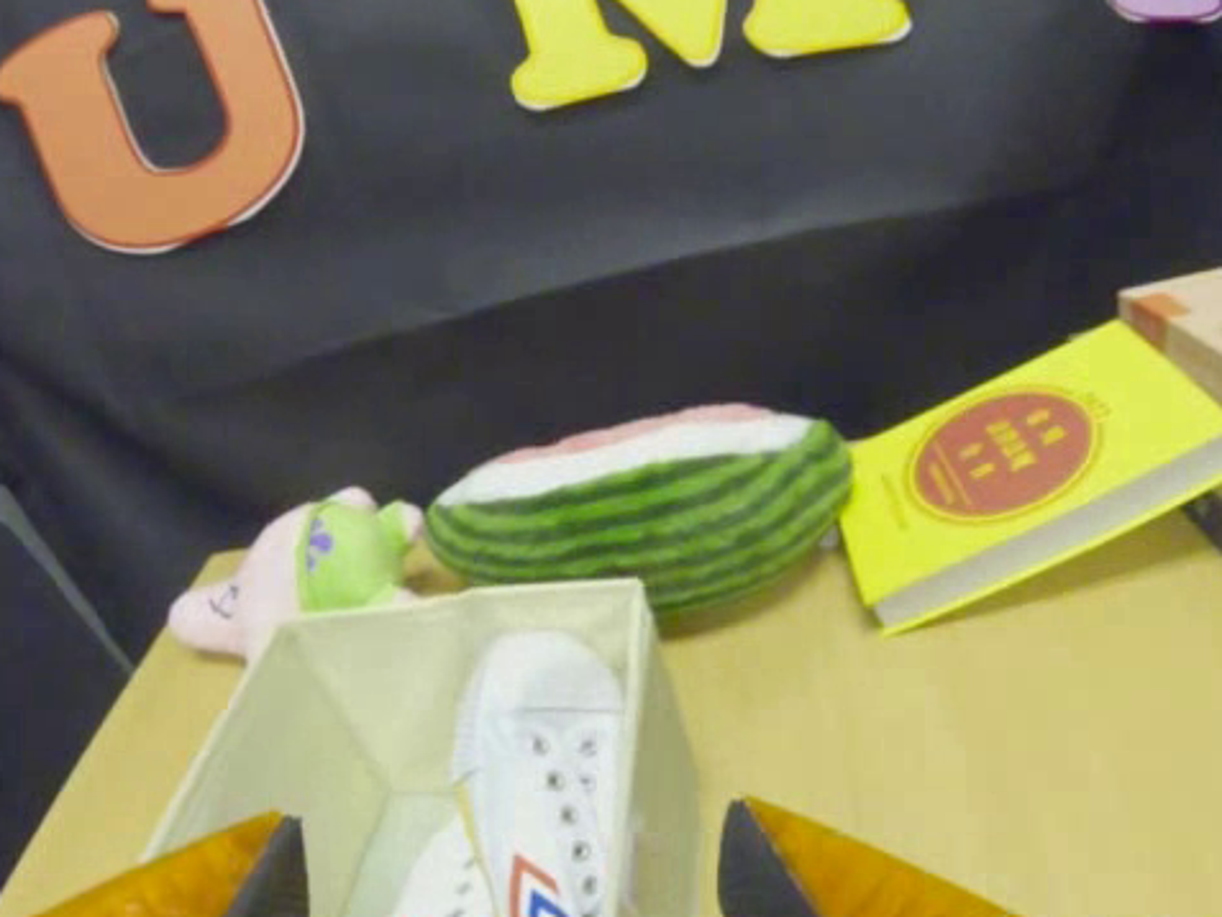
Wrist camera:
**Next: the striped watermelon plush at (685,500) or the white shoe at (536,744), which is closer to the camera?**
It's the white shoe.

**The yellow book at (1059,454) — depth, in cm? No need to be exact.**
Depth: 45 cm.

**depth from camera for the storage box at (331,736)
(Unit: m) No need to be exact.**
0.41 m.

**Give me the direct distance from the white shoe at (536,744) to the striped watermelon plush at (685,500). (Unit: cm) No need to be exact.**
I'd say 24 cm.

